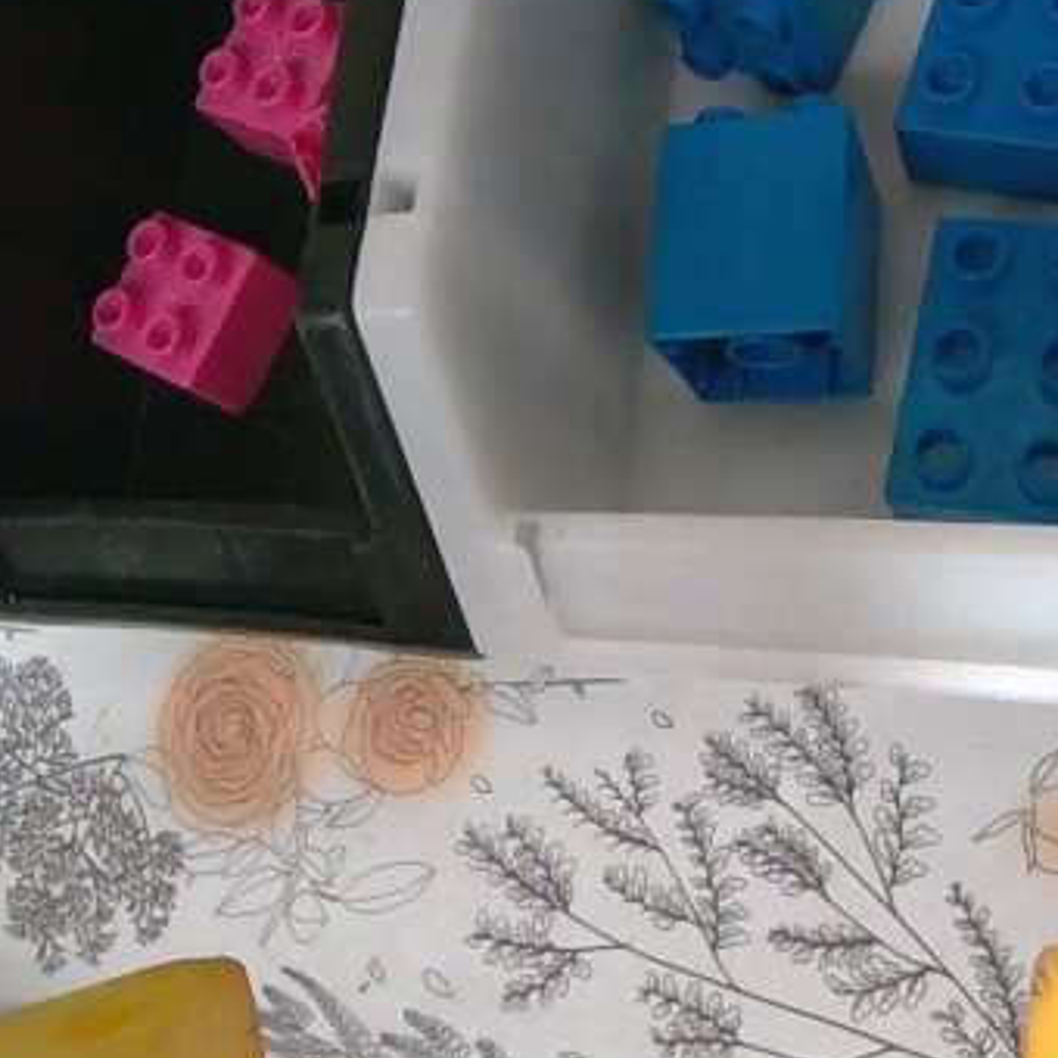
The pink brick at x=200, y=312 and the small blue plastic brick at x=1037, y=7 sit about 0.17 m from each other.
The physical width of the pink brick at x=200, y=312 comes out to 0.04 m.
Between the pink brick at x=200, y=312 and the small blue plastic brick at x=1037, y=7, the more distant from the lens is the pink brick.
